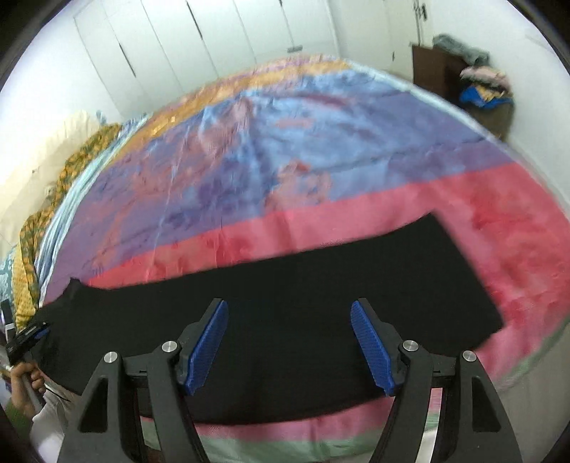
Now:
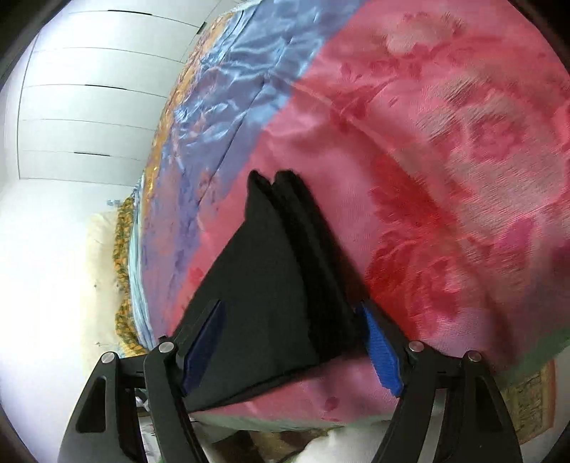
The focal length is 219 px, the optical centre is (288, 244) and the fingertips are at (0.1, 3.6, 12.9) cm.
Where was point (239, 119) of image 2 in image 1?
[379, 153]
